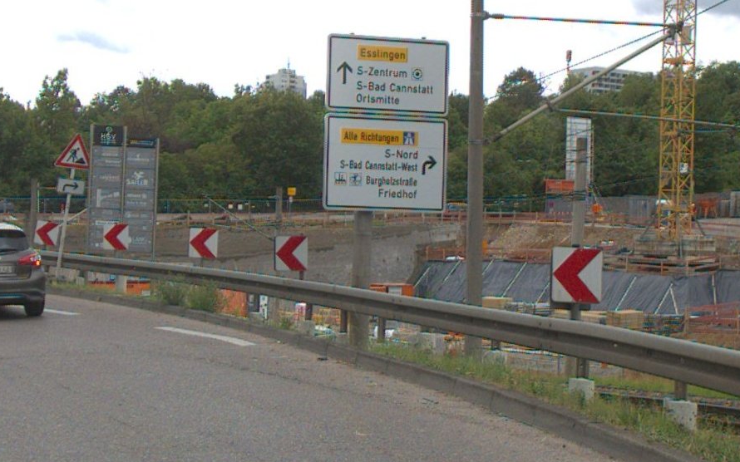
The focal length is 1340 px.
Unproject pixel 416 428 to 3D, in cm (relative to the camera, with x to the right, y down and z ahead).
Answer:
(36, 147, 1047)

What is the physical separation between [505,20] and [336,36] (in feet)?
8.14

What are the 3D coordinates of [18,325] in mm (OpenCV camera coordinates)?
(-5553, 1419, 21169)

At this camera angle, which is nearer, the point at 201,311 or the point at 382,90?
the point at 382,90

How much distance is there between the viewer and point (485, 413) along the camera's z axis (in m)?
11.5

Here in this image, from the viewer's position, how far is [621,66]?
19508 millimetres

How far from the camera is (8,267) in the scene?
21133 mm

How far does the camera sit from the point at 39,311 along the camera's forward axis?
72.7 feet

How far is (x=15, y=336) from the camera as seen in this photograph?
19.2 m

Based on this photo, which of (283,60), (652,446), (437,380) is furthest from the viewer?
(283,60)

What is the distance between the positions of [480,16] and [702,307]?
4797 cm

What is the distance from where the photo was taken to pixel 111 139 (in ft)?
93.2

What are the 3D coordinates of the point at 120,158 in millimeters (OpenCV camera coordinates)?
(-5284, -1477, 28430)

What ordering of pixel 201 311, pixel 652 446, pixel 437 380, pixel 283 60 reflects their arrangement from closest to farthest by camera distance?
pixel 652 446 → pixel 437 380 → pixel 283 60 → pixel 201 311

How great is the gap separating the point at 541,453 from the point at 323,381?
474 cm

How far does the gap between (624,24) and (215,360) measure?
7824 millimetres

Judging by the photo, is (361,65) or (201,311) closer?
(361,65)

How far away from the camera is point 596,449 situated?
9.50 meters

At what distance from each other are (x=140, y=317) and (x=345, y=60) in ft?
21.4

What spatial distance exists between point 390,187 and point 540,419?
26.7ft

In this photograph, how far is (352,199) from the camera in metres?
18.5

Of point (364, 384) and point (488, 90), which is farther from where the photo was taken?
point (488, 90)

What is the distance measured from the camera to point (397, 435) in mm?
10073
